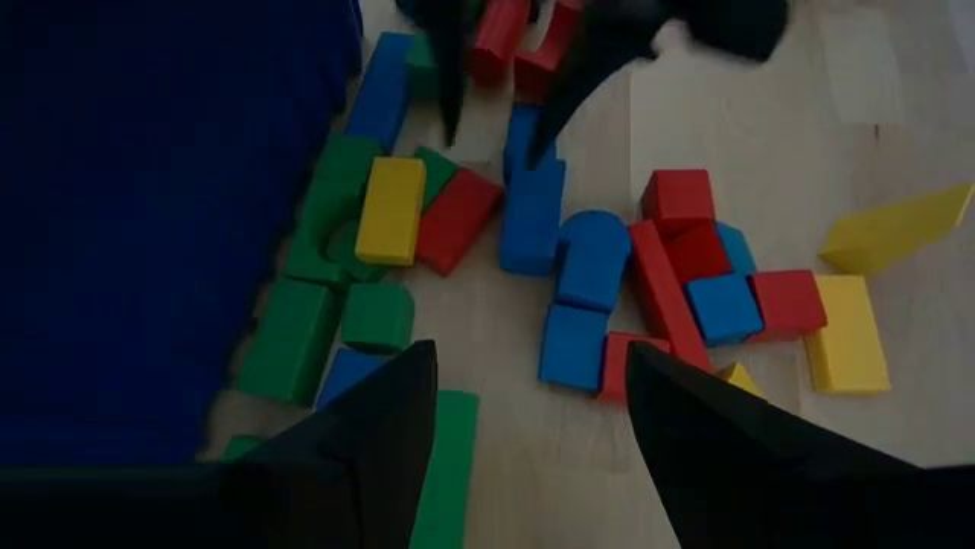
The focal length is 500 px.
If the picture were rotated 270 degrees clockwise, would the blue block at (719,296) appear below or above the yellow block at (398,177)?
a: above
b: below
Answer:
a: above
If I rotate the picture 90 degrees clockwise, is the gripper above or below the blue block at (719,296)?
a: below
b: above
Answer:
b: above
